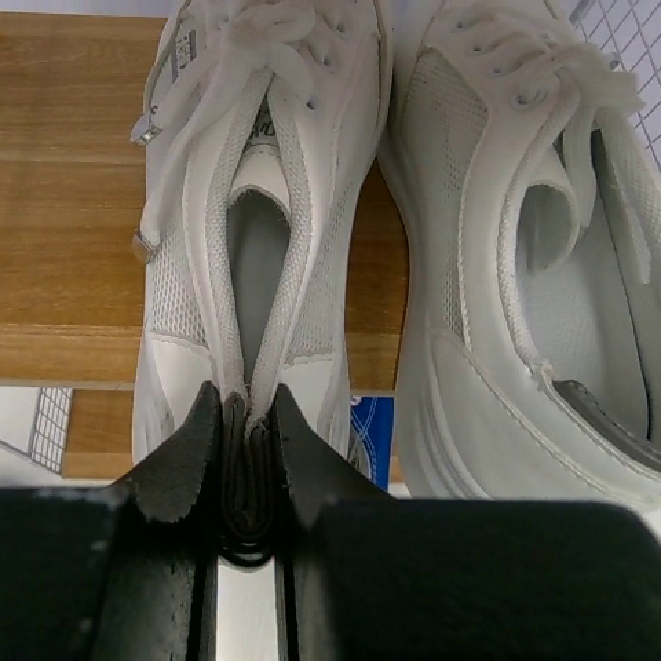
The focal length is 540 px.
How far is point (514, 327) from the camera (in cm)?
12.2
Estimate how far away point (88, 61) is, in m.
0.25
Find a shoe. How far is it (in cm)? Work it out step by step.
Position in the image: (260, 124)
Opposite edges: (139, 230), (350, 230)
Apparent span = 350 - 139 = 211 px
Physical span ≈ 5.6 cm
Distance = focal length * physical span / apparent span = 540 * 5.6 / 211 = 14.3 cm
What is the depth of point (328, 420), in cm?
13.3
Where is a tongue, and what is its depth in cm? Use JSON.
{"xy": [548, 219], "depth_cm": 15.9}
